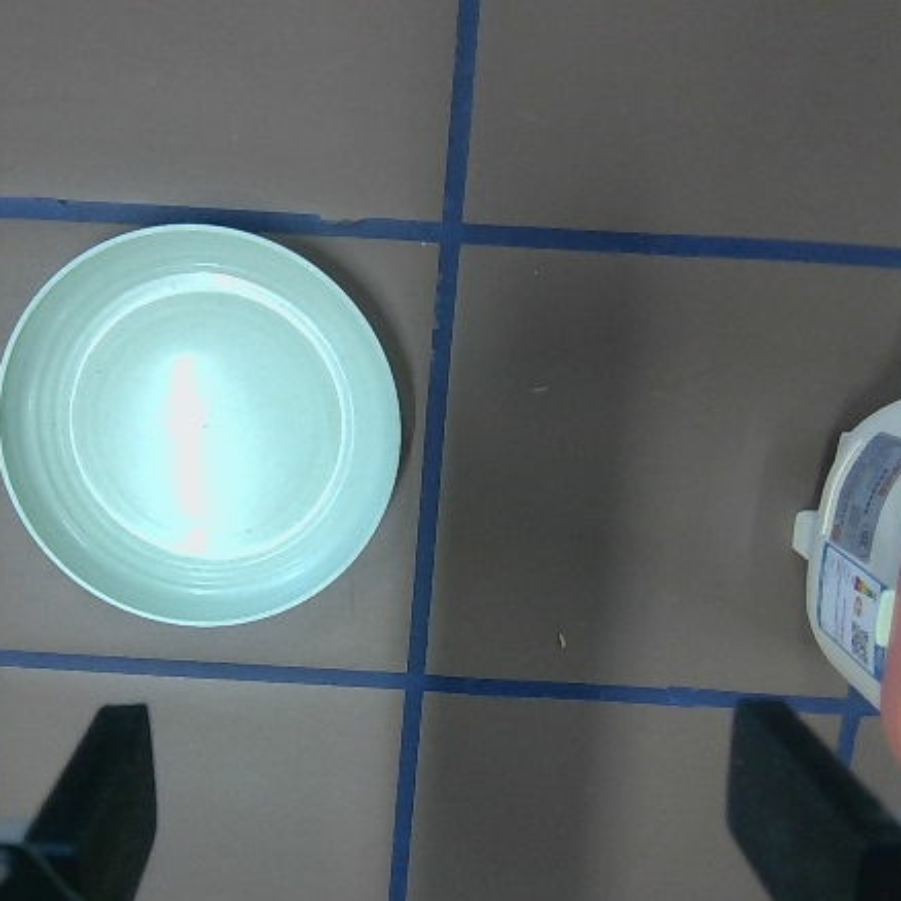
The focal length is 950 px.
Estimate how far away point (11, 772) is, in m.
0.528
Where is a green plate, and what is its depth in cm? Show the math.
Location: (200, 422)
Opposite edges: (152, 620), (241, 233)
Apparent span = √((241 − 152)² + (620 − 233)²) = 397 px
Actual span ≈ 20.2 cm
Distance = focal length × actual span ÷ apparent span = 950 × 20.2 ÷ 397 = 48.3 cm
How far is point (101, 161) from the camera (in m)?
0.468
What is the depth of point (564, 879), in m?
0.532
